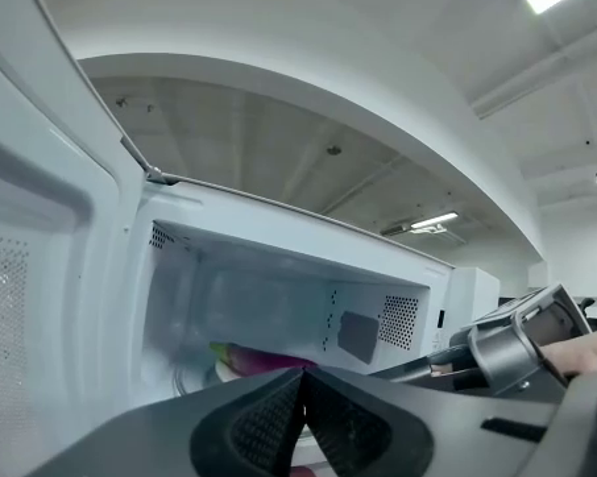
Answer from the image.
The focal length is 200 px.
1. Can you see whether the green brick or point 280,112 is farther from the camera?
Not in frame.
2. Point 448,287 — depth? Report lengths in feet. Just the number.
0.7
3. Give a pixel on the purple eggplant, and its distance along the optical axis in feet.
258,360, 0.7 feet
